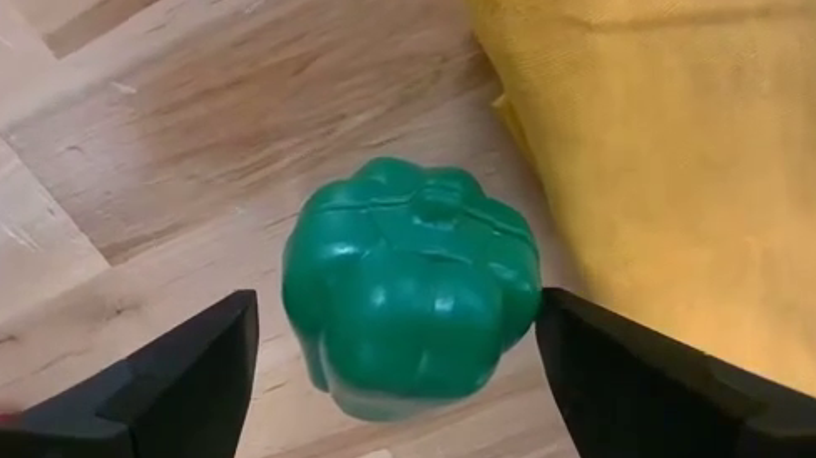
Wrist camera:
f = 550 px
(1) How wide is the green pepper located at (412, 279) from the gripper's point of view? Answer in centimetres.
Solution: 4.5 centimetres
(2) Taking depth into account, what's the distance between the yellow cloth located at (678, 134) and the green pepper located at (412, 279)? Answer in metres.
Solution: 0.061 metres
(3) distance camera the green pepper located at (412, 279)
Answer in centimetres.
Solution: 8.4 centimetres
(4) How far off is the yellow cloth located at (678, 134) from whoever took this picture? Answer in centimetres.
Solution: 10.2 centimetres
